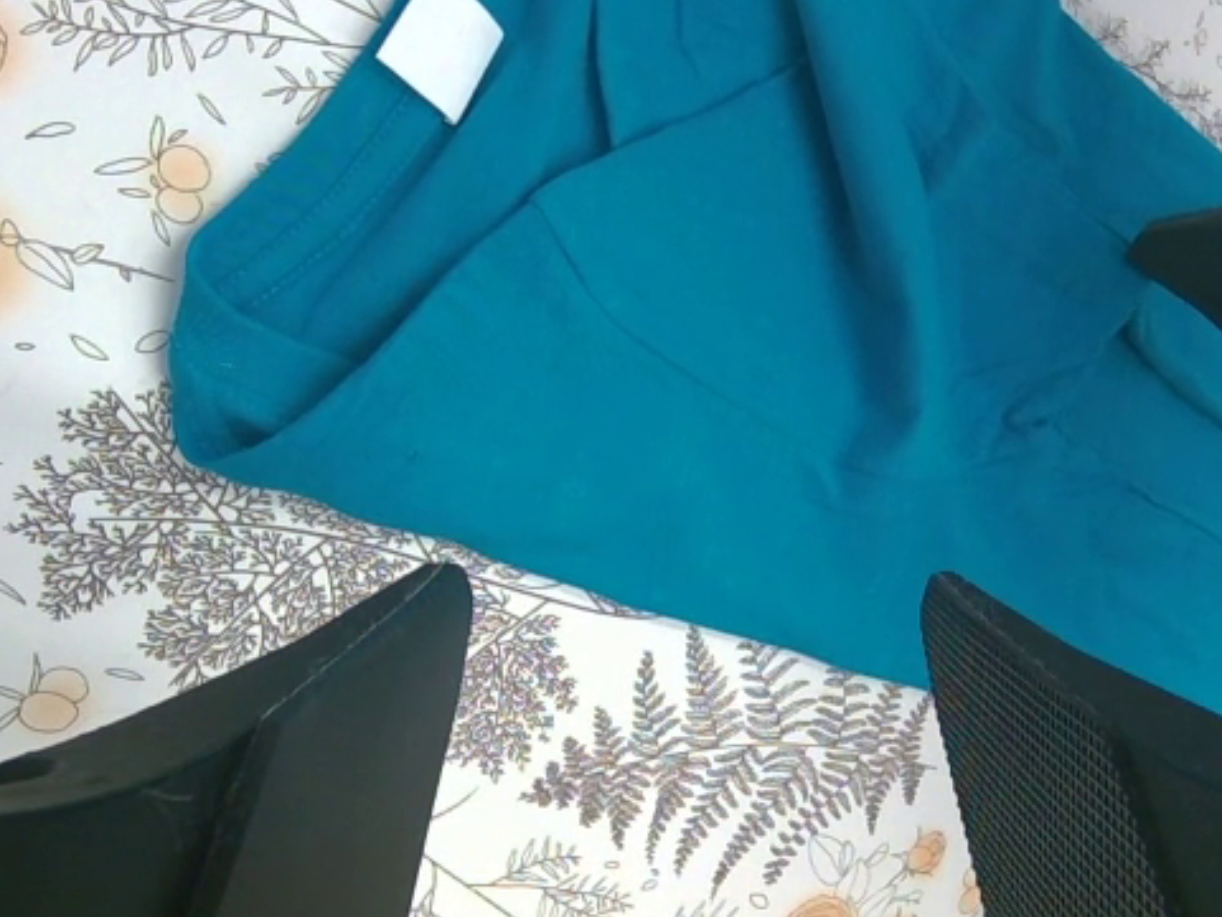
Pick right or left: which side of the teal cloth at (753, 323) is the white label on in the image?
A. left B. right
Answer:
A.
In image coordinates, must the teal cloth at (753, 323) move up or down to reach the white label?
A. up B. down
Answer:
A.
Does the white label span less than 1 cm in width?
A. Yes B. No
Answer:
B.
